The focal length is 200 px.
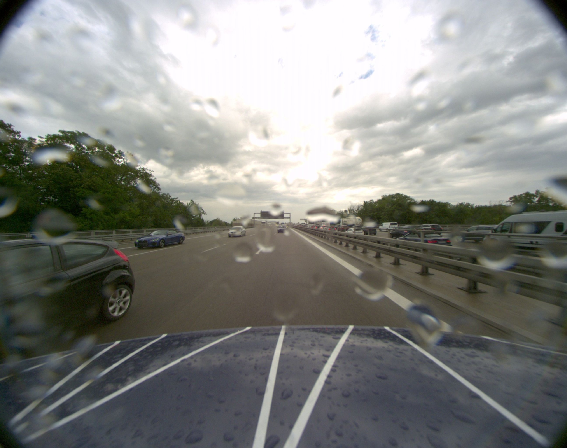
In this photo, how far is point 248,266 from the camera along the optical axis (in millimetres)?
7981

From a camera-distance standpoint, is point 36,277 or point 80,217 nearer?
point 36,277

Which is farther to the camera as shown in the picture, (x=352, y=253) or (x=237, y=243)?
(x=237, y=243)

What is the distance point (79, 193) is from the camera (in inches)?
1018

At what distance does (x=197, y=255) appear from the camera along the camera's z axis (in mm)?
11675

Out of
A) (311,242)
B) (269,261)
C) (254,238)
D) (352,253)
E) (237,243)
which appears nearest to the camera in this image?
(269,261)

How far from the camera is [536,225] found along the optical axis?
10510 millimetres

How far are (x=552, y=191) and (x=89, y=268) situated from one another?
6663cm

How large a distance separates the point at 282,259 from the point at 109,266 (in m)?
6.76

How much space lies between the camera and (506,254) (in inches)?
499

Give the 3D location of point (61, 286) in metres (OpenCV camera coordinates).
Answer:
(-2.88, 0.78, 2.58)

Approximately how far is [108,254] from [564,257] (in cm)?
1768

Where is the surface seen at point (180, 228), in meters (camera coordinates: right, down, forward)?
(-21.19, 0.54, 40.54)

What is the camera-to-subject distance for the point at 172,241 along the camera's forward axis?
54.8 feet

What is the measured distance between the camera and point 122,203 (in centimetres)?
2988

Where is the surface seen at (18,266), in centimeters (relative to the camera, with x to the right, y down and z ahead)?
(-310, 47, 232)

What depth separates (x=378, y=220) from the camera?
71495 mm

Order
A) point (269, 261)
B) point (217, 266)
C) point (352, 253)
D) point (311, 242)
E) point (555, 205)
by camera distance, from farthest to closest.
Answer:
1. point (555, 205)
2. point (311, 242)
3. point (352, 253)
4. point (269, 261)
5. point (217, 266)

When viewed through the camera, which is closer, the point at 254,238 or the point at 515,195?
the point at 254,238

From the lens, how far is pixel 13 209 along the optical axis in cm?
2345

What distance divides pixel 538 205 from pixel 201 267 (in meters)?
65.7

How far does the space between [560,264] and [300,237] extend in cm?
1790

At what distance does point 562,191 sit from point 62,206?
296 ft
